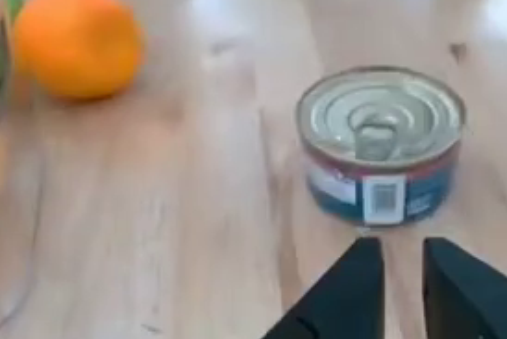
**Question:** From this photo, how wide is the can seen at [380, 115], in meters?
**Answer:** About 0.074 meters.

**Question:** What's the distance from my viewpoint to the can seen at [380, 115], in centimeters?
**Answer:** About 30.5 centimeters.

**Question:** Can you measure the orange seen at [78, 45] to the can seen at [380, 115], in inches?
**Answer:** About 7.5 inches.

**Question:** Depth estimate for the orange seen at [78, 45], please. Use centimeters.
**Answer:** About 35.7 centimeters.

